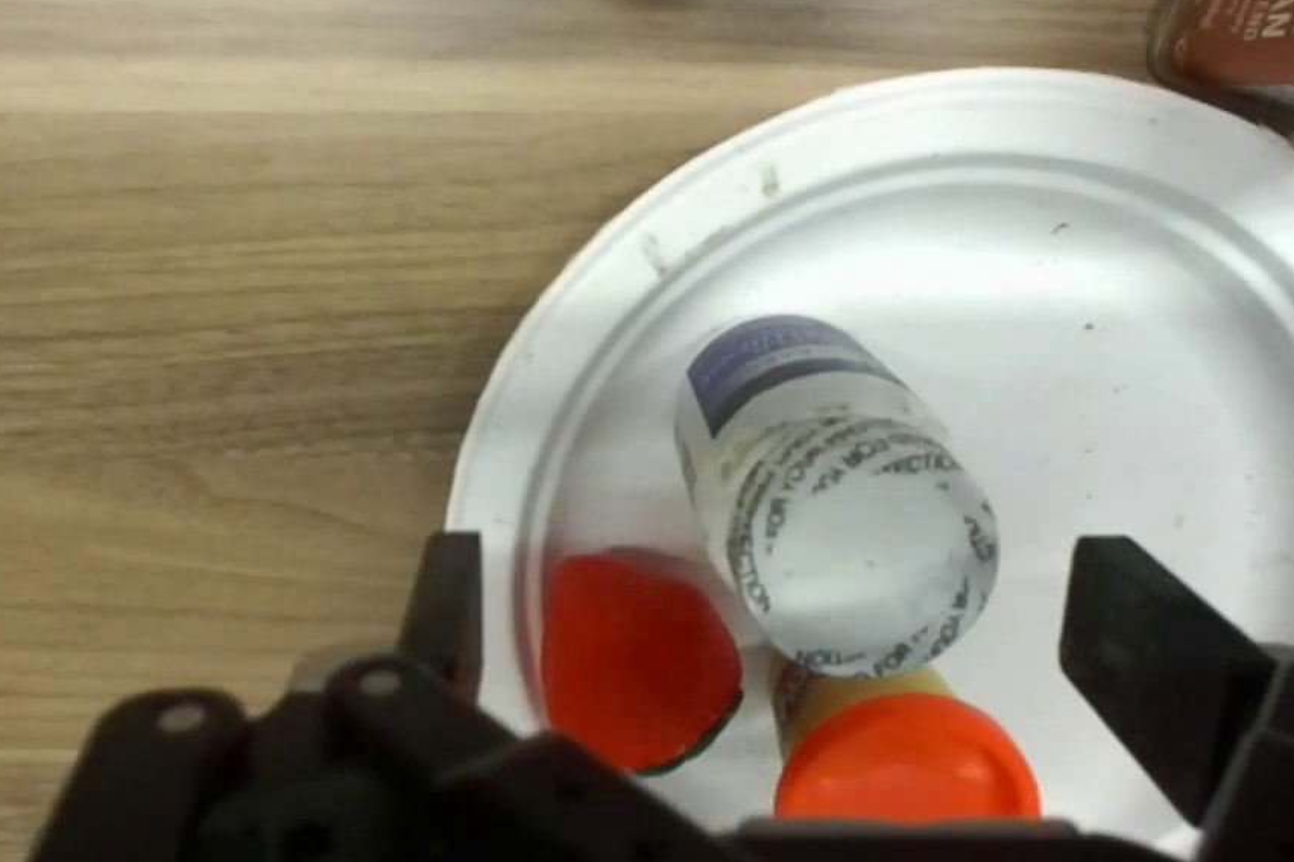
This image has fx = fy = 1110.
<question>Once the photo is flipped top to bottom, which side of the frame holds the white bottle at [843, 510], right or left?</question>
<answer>right</answer>
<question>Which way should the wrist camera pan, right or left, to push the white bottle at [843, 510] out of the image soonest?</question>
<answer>left</answer>
